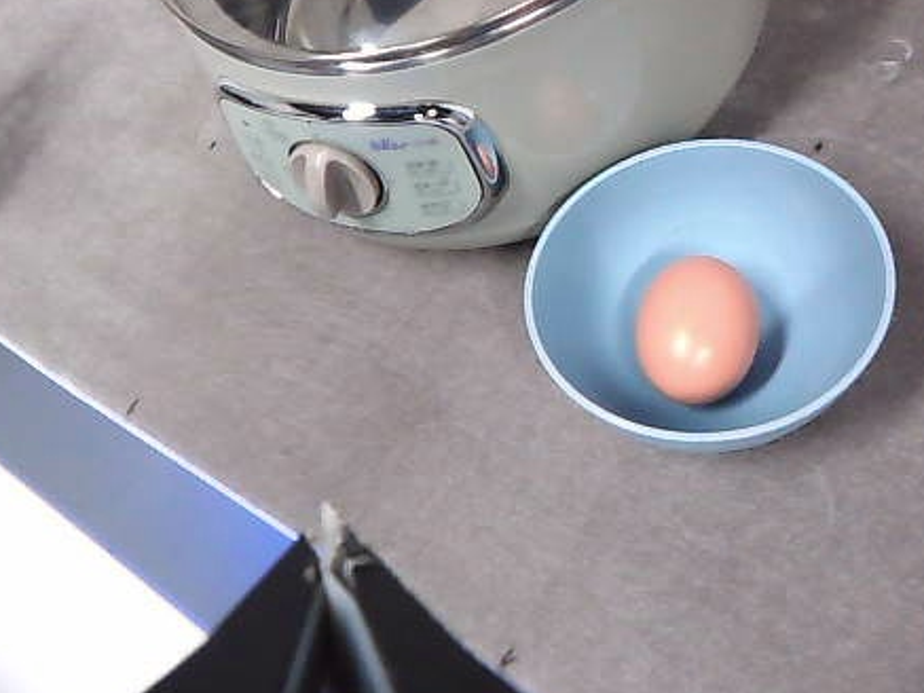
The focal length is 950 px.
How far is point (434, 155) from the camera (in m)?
0.344
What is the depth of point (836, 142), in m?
0.401
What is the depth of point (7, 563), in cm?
46.6
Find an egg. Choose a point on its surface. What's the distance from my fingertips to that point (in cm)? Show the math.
Where the fingertips would meet: pixel (328, 554), depth ~ 13.4 cm
Egg: pixel (700, 309), depth ~ 34.7 cm
Ahead = object depth - fingertip depth = 34.7 - 13.4 = 21.3 cm
Right of the fingertips ~ 13.5 cm
Down from the fingertips ~ -4.8 cm
Distance = sqrt(ahead**2 + right**2 + down**2) = sqrt(21.3**2 + 13.5**2 + (-4.8)**2) = 25.7 cm
